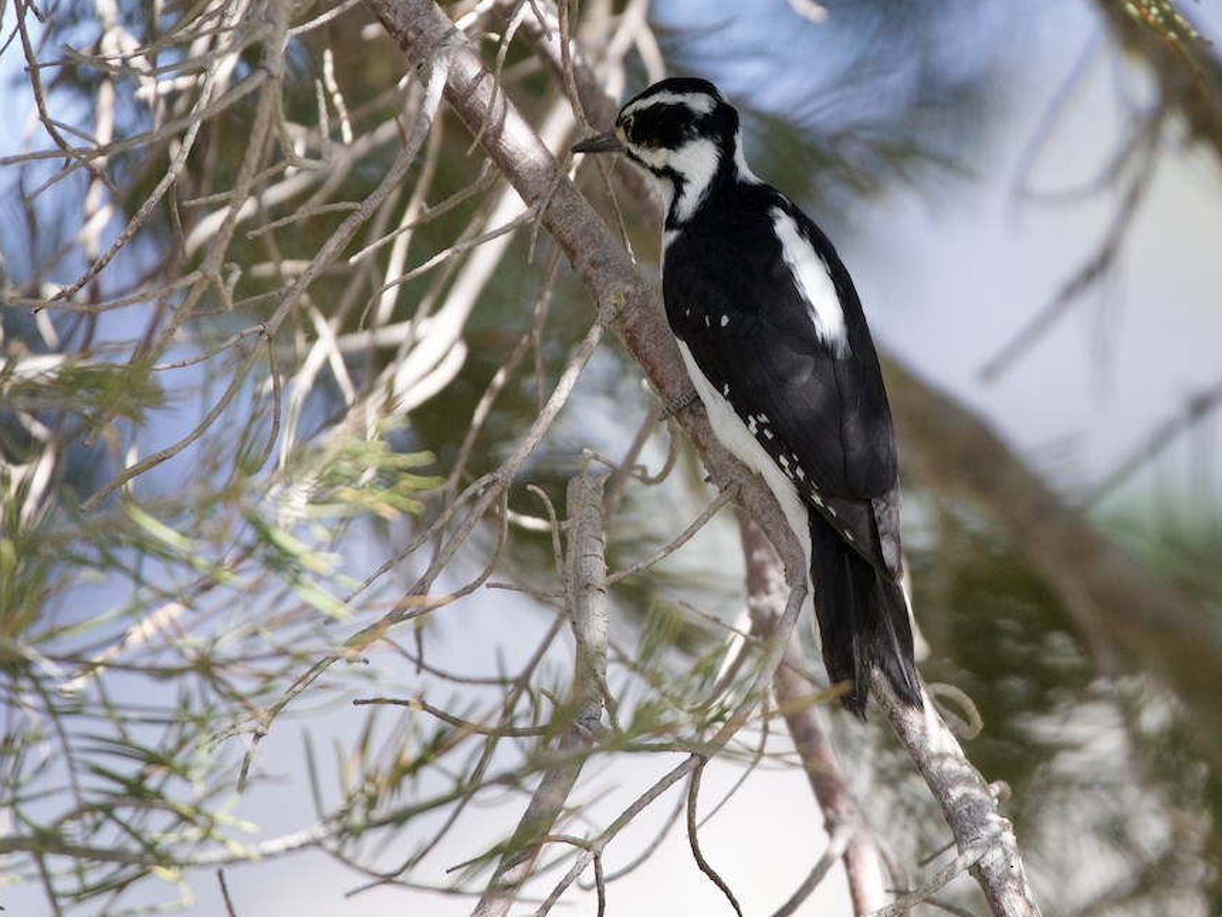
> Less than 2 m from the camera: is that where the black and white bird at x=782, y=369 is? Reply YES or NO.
YES
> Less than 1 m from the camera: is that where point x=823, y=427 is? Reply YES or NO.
YES
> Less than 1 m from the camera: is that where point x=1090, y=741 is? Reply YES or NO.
YES
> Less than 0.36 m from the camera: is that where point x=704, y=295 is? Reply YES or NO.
NO
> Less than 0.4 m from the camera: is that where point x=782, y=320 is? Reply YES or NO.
NO
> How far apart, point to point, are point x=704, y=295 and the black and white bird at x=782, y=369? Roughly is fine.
3 cm
